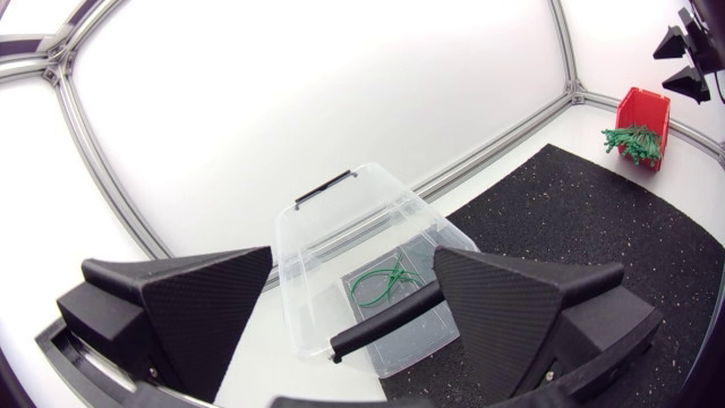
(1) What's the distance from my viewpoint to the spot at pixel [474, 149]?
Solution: 0.607 m.
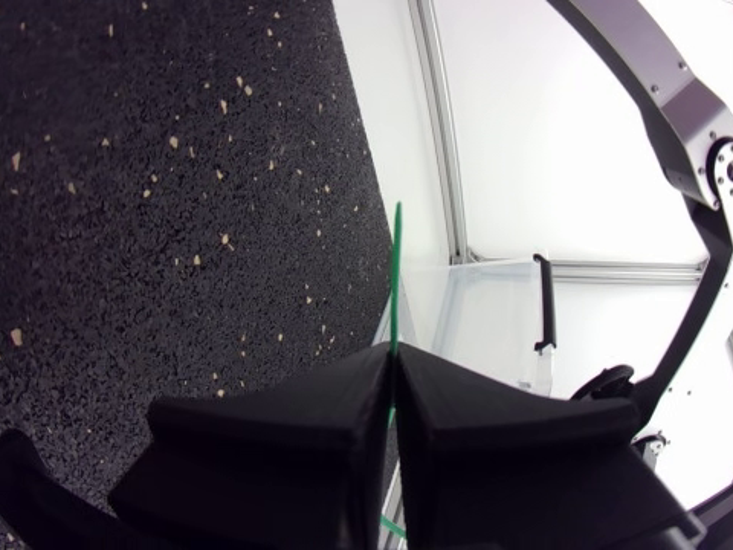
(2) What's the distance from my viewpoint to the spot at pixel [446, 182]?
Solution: 0.714 m.
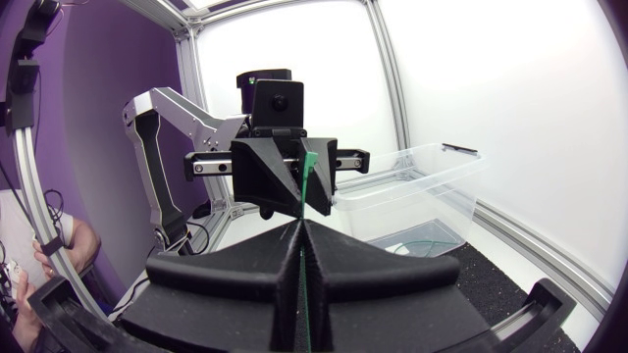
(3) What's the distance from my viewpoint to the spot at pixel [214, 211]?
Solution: 0.786 m.
